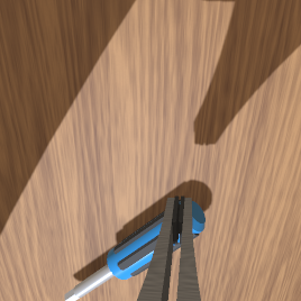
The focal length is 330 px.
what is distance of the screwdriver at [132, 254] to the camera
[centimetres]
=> Approximately 17.8 centimetres
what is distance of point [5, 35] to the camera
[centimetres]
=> Approximately 15.3 centimetres
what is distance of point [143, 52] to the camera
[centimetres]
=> Approximately 14.5 centimetres
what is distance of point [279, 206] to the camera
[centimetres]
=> Approximately 17.2 centimetres
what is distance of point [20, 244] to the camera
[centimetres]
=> Approximately 21.5 centimetres
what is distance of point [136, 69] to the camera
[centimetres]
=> Approximately 14.9 centimetres
